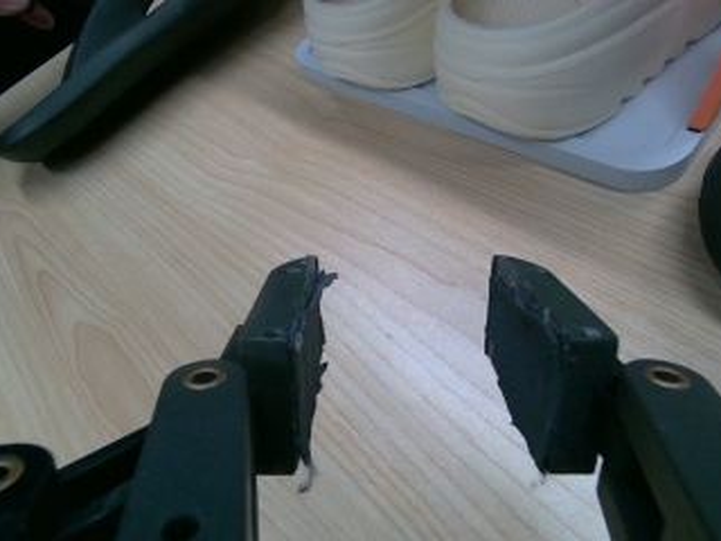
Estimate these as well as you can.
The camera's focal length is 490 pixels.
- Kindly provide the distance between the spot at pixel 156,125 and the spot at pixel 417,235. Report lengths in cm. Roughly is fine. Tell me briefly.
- Approximately 22 cm.
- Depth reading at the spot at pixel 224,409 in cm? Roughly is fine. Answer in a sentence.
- It's roughly 6 cm from the lens.
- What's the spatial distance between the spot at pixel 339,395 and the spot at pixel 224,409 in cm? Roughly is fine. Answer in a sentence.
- It comes to 13 cm.
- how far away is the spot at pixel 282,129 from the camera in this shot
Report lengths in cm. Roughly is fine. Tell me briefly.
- Estimated at 30 cm.
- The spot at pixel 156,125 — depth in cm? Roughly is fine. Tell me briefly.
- 34 cm.
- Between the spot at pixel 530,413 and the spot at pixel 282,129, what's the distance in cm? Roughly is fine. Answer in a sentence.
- I'd say 25 cm.
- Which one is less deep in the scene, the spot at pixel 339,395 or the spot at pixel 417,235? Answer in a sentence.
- Pretty sure it's the spot at pixel 339,395.
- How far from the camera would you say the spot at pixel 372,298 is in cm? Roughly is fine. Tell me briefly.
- 21 cm.
